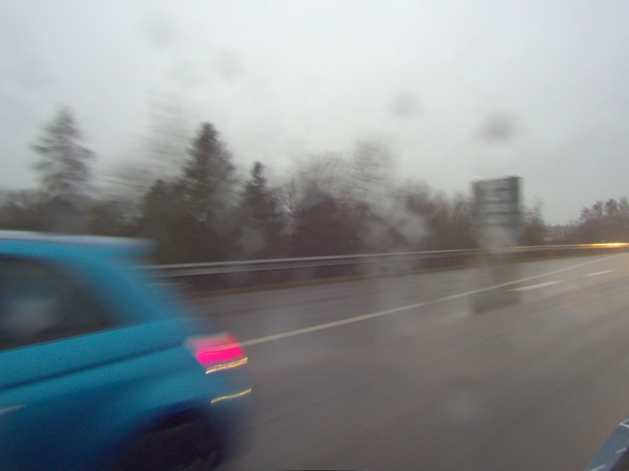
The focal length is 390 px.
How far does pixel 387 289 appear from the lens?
1007 cm

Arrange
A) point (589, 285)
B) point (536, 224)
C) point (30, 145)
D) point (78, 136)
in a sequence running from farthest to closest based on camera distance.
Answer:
point (78, 136) > point (30, 145) > point (536, 224) > point (589, 285)

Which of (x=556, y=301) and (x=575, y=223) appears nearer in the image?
(x=556, y=301)

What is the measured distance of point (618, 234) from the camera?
161 ft

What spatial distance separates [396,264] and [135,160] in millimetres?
12084

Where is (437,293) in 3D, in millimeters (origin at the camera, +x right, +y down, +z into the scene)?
(2929, 1331, 9249)

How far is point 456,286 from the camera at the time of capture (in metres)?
10.5

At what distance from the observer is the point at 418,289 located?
10060 millimetres

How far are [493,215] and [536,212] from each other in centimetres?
1052

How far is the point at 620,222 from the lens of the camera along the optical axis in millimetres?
58698

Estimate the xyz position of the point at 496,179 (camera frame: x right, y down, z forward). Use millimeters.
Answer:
(10849, -3180, 23004)

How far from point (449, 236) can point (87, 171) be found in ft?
118

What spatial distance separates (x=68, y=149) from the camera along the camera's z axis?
36.8 meters

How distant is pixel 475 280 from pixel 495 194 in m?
13.3

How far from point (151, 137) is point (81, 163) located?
1163 inches

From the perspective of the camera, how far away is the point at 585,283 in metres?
11.2

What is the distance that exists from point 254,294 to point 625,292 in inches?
361

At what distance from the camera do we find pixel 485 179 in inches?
925

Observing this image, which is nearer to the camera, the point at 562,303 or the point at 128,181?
the point at 562,303

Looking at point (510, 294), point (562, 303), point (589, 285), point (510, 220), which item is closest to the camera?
point (562, 303)

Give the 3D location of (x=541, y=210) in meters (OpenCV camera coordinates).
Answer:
(18.26, -1.94, 31.13)

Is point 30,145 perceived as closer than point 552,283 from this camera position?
No

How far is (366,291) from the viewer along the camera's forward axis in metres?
9.70
